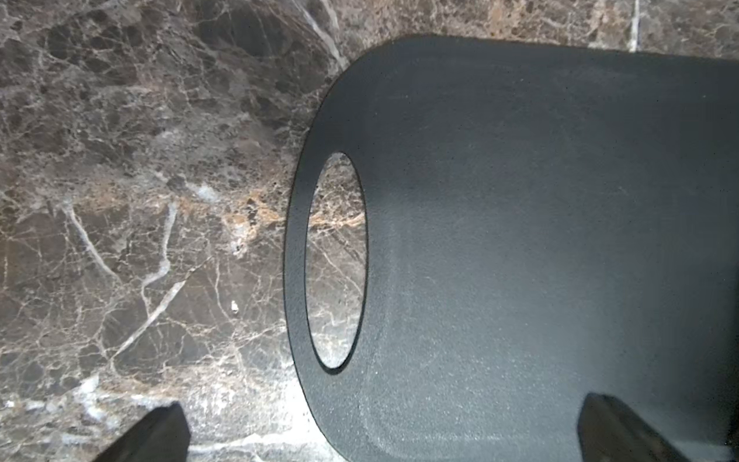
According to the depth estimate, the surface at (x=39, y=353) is 18.3 centimetres from the camera.
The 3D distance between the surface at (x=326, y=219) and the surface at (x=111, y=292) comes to 10.3 centimetres.
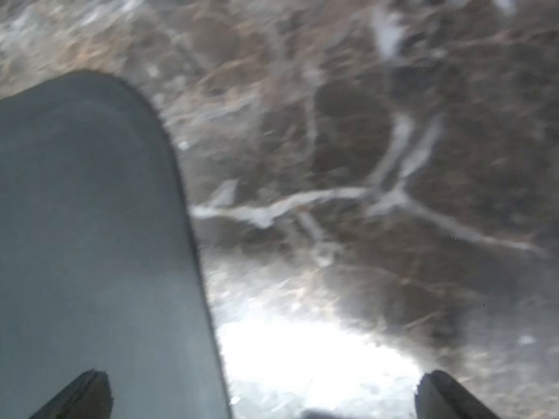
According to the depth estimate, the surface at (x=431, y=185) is 10.3 centimetres from the camera.
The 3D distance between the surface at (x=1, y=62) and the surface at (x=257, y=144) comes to 10.9 centimetres.
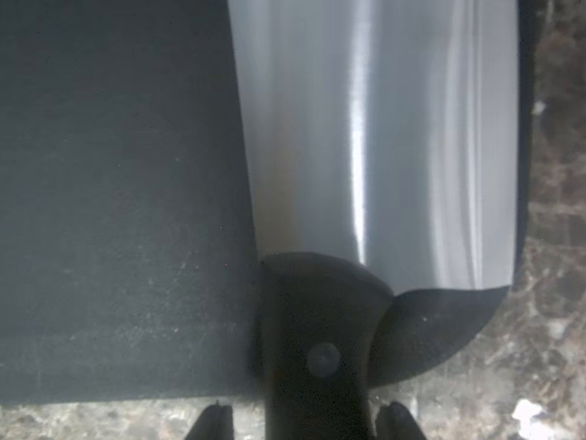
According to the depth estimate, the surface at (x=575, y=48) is 9.8 centimetres from the camera.
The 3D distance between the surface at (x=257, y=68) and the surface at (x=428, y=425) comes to 10.6 centimetres.
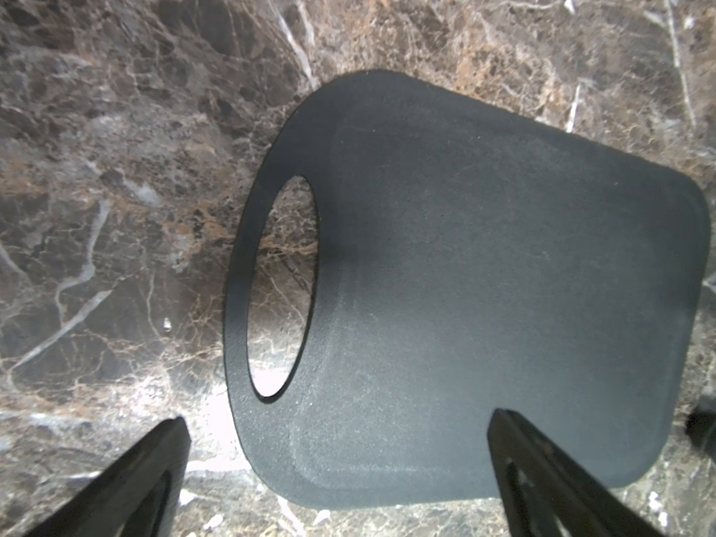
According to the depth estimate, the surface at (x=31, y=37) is 9.8 centimetres from the camera.
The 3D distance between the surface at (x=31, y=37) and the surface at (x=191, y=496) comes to 19.0 centimetres.
